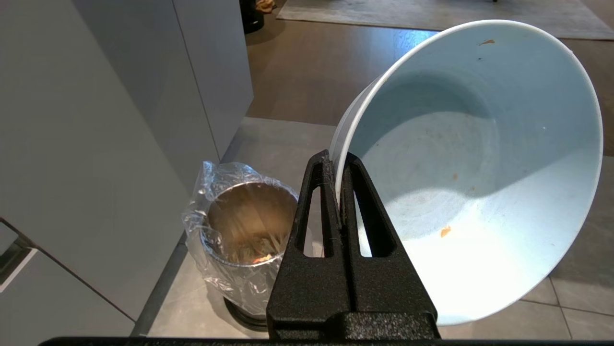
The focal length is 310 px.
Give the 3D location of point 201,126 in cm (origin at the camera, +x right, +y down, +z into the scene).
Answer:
(-26.7, -13.5, 79.9)

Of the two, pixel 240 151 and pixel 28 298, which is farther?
pixel 240 151

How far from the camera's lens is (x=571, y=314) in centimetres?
74.4

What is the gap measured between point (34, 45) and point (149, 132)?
24.3cm

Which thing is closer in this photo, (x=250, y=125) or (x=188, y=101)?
(x=188, y=101)

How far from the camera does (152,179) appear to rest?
63.0 centimetres

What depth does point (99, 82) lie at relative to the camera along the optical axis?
1.525ft

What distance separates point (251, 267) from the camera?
20.35 inches

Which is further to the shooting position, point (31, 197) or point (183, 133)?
point (183, 133)

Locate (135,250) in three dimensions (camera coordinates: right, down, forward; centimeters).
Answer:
(-33.2, 13.9, 60.7)

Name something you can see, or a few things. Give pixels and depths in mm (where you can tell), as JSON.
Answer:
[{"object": "pale-blue dish", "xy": [474, 173]}, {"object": "trash bin", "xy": [247, 226], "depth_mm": 700}]

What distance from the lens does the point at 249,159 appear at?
1.074m

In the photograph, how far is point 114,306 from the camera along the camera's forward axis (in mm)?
573

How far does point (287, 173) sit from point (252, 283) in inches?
21.39

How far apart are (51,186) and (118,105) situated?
16.4 cm

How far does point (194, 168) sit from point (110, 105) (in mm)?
316

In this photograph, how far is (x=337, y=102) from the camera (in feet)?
4.282

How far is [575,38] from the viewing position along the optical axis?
176.8 cm
